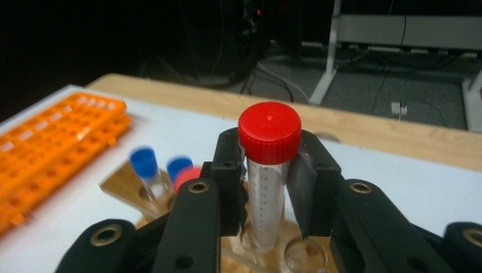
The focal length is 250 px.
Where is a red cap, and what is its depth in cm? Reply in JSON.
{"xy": [269, 122], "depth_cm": 7.8}
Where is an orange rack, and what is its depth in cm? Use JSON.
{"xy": [52, 145], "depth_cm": 31.3}
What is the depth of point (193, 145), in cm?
35.2
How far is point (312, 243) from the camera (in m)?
0.144
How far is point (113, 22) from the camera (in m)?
1.340
